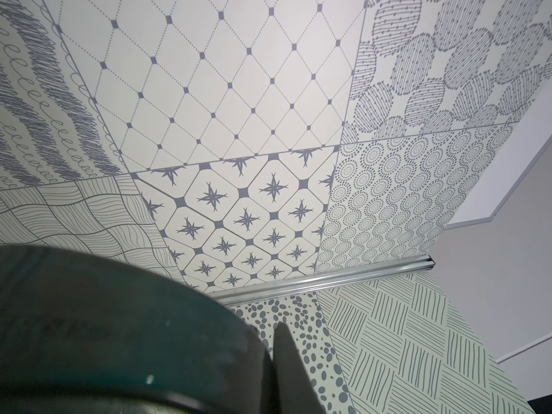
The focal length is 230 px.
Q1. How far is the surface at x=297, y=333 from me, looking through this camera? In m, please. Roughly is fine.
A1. 0.58 meters

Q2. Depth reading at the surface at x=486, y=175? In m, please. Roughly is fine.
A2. 0.64 meters

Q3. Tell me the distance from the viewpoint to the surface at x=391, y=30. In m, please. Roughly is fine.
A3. 0.30 meters

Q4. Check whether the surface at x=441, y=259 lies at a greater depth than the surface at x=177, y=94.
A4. Yep

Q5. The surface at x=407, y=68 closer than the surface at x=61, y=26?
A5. Nope

